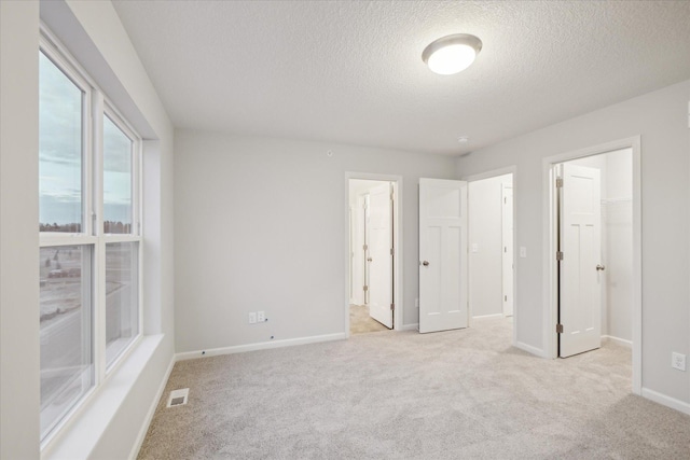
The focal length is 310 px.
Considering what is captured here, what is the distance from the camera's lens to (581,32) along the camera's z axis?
177cm

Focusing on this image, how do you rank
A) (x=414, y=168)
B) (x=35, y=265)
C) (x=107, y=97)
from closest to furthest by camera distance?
(x=35, y=265)
(x=107, y=97)
(x=414, y=168)

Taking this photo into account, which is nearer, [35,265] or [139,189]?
[35,265]

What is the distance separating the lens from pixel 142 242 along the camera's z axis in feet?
8.32

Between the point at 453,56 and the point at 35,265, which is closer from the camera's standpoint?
the point at 35,265

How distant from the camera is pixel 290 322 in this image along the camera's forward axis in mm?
3771

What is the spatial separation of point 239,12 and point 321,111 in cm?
135

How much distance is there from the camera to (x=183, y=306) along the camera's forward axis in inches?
133

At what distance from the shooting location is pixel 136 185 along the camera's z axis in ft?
8.20

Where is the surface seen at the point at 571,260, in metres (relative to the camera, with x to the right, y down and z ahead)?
(2.49, 0.33, 3.43)

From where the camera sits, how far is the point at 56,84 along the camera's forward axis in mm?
1365

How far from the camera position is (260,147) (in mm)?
3689

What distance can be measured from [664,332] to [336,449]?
2652 mm

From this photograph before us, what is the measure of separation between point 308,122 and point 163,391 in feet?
9.17

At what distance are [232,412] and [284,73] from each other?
2527 millimetres

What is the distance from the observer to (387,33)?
5.87 ft

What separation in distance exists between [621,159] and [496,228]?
1.73 m

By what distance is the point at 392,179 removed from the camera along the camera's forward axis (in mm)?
4305

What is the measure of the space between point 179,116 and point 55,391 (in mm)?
2520

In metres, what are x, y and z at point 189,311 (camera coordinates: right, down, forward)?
(-1.69, 0.89, 3.40)

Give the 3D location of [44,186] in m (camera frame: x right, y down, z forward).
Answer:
(-1.19, -0.17, 1.24)

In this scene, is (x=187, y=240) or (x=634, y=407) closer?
(x=634, y=407)

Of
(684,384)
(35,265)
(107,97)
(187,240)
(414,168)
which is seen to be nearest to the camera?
(35,265)
